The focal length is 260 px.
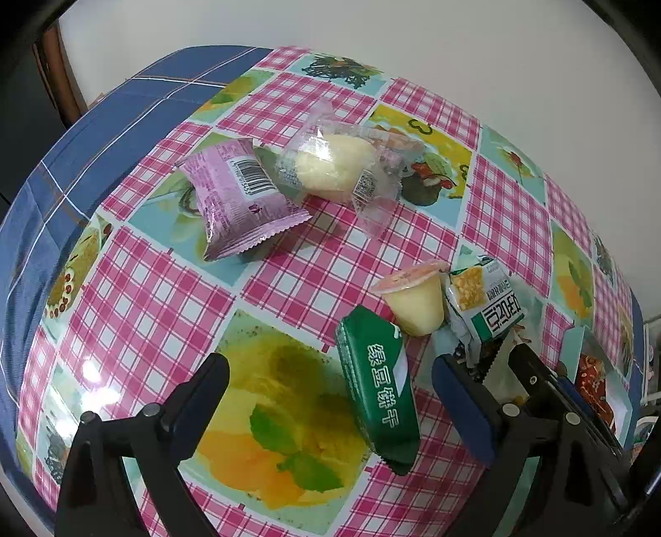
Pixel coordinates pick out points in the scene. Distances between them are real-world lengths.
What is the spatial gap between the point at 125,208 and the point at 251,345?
0.528ft

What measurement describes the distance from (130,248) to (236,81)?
235mm

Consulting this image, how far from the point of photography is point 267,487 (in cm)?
10.7

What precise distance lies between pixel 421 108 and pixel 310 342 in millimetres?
277

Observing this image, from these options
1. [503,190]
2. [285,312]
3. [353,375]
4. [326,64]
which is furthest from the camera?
[326,64]

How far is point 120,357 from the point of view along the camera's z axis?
120mm

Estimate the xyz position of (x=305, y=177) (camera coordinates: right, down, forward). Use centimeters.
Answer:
(-1.6, -5.9, 15.8)

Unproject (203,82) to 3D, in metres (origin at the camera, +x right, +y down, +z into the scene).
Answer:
(-0.170, -0.255, 0.247)

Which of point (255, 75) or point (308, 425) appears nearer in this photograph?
point (308, 425)

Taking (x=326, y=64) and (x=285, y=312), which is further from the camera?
(x=326, y=64)

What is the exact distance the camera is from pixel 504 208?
0.698 feet

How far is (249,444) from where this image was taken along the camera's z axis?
0.384 feet

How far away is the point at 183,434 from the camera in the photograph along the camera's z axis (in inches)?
2.31

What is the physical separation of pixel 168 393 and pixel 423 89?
40.7 centimetres

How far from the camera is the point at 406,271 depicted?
155 mm

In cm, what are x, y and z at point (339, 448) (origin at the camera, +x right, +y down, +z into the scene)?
(0.5, 10.5, 12.4)

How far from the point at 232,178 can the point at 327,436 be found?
16.3 cm

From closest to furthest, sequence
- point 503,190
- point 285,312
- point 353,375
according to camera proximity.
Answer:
1. point 353,375
2. point 285,312
3. point 503,190

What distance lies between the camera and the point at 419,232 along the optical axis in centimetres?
18.9

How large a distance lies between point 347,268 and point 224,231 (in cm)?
8.2

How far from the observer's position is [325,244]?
6.85 inches

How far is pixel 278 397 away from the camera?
0.131 metres

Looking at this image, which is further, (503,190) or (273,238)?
(503,190)
